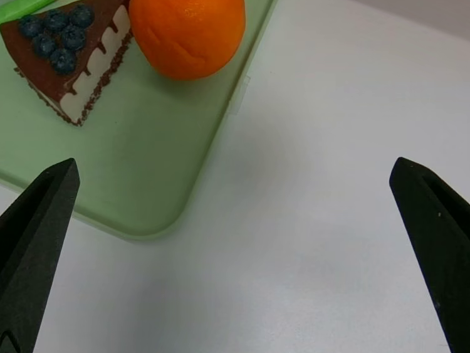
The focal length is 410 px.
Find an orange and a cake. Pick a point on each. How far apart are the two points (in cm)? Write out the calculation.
Orange: pixel (187, 0), depth ≈ 22.7 cm
Cake: pixel (65, 42), depth ≈ 25.2 cm
Gap across the image ≈ 7.8 cm
Depth gap = 25.2 - 22.7 = 2.5 cm
Total distance = √(gap across the image² + depth gap²) = √(7.8² + 2.5²) = 8.2 cm
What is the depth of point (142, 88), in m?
0.30
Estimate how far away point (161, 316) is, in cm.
27.6
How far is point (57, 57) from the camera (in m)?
0.25
